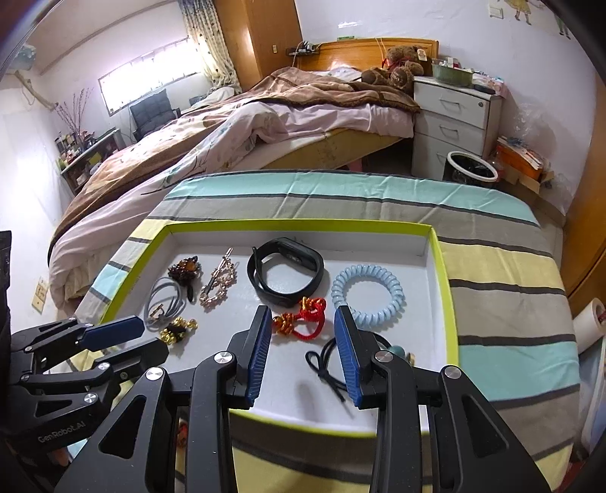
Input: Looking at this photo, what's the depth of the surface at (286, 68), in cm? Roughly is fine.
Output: Depth: 165 cm.
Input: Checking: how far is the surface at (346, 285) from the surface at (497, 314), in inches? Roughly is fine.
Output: Just about 5 in.
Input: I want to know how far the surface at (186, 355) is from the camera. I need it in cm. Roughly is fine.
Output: Somewhere near 16 cm.
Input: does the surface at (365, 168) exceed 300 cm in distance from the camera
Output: no
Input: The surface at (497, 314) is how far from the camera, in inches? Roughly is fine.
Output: It's 5 in away.
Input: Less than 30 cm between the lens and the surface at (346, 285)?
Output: yes
